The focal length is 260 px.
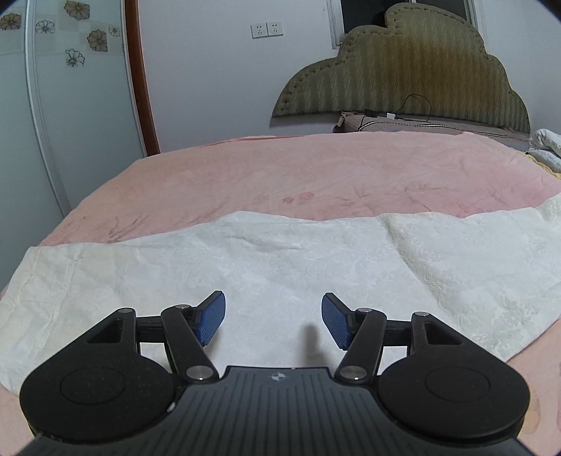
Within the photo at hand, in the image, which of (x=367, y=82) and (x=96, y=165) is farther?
(x=367, y=82)

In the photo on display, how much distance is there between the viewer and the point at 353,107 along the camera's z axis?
52.61 inches

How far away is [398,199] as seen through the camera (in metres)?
0.342

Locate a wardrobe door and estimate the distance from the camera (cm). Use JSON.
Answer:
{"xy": [70, 105], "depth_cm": 72.9}

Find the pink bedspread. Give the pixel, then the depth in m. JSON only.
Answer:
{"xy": [315, 175], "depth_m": 0.439}

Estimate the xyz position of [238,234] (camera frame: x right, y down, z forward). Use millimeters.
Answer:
(-37, -3, 262)

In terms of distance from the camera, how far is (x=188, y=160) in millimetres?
589

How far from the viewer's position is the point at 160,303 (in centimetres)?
19.9

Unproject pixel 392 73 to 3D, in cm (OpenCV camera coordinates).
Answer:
(67.9, -95.3, 120.7)

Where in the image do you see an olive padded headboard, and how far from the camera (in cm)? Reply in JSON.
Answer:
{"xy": [403, 70], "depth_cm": 119.1}

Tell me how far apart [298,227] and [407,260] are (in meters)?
0.111

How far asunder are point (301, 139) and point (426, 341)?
655 mm

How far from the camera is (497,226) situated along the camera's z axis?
9.78 inches

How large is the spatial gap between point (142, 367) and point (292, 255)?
18.9 centimetres

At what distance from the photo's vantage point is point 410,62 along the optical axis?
1154 mm

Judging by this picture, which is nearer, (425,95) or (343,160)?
(343,160)

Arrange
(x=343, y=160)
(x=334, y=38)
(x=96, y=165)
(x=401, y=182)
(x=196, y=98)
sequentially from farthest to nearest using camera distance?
(x=196, y=98), (x=334, y=38), (x=96, y=165), (x=343, y=160), (x=401, y=182)

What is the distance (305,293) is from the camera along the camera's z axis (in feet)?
0.667

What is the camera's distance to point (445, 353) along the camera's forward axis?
60mm

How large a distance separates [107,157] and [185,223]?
1.067 m
